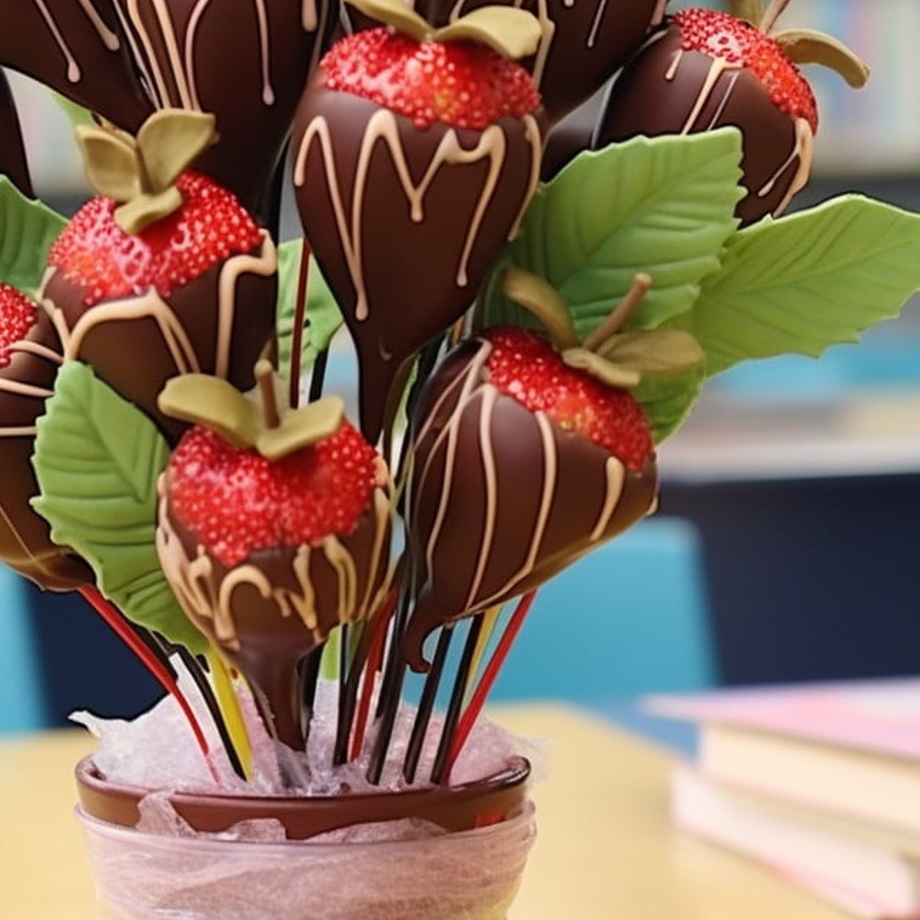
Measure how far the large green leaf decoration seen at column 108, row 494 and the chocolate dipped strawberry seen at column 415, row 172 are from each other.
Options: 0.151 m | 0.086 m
0.086 m
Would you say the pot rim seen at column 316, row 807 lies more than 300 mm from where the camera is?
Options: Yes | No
Yes
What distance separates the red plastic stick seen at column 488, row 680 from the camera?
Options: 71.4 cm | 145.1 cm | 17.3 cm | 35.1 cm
71.4 cm
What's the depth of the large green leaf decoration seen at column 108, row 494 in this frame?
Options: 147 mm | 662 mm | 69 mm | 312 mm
662 mm
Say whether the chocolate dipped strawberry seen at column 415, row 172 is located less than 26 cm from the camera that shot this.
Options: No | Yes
No
